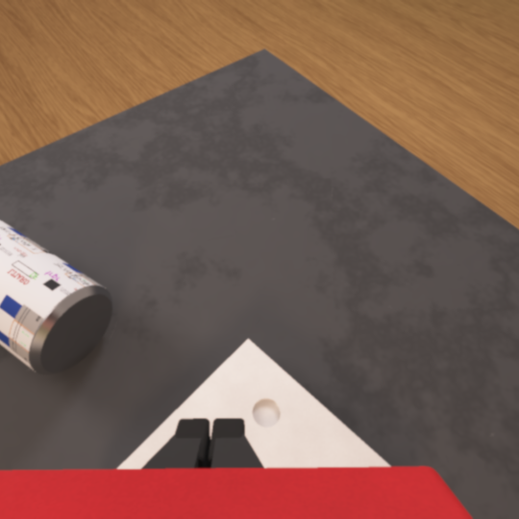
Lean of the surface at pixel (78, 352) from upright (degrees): 0 degrees
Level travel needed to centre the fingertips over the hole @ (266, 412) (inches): 1.6 inches
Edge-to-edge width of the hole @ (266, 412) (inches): 0.7 inches
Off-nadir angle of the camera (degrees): 33 degrees
